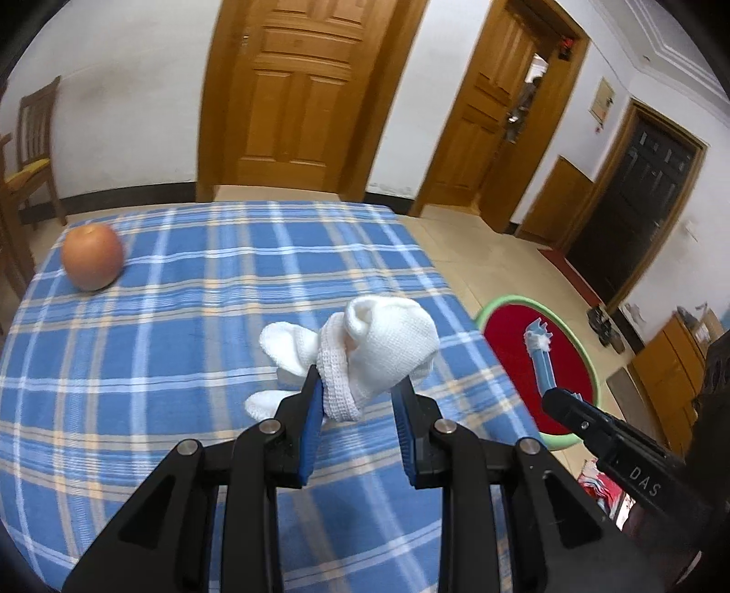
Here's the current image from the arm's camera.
**Give me the depth of the surface at (x=562, y=182).**
That's 6.1 feet.

**I need to know: is the surface at (x=237, y=122) over 2 feet from the camera? (Y/N)**
Y

**Tell me which of the surface at (x=328, y=90) and the surface at (x=191, y=126) sits nearer to the lens.**
It looks like the surface at (x=191, y=126) is nearer.

